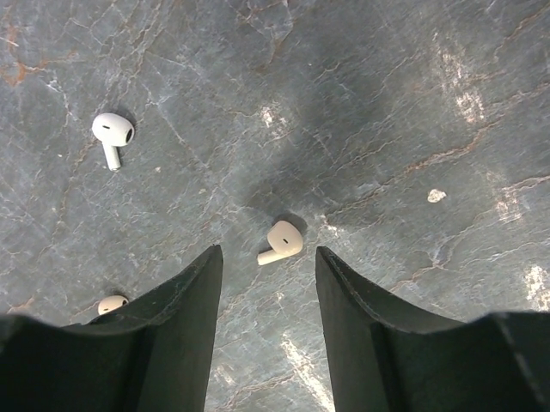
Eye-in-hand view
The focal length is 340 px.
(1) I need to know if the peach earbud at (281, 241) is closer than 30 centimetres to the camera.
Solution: Yes
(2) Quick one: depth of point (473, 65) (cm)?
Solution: Approx. 12.3 centimetres
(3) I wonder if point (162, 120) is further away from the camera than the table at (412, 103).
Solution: Yes
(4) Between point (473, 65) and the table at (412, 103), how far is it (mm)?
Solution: Approx. 24 millimetres
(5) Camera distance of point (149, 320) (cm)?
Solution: Approx. 7.1 centimetres
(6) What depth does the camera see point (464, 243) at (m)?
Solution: Approx. 0.152 metres
